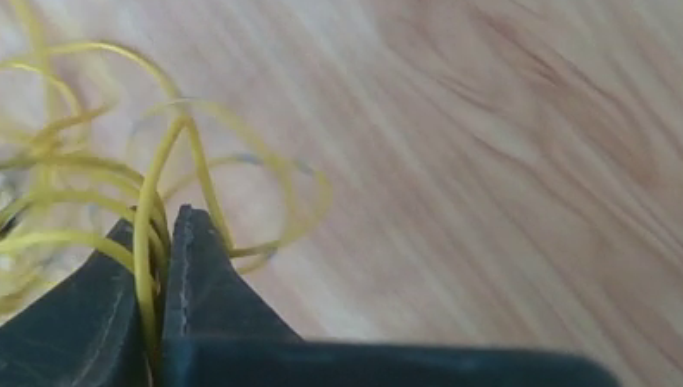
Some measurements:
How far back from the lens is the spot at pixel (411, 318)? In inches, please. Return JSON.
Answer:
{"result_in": 8.1}
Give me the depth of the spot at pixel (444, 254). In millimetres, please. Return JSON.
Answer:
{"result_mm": 200}
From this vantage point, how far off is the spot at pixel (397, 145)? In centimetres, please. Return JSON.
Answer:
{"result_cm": 19.8}
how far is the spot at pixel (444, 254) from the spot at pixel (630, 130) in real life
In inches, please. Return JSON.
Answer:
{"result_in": 2.0}
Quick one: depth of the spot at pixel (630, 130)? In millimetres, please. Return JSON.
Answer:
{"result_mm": 182}
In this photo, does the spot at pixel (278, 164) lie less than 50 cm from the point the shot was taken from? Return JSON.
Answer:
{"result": true}
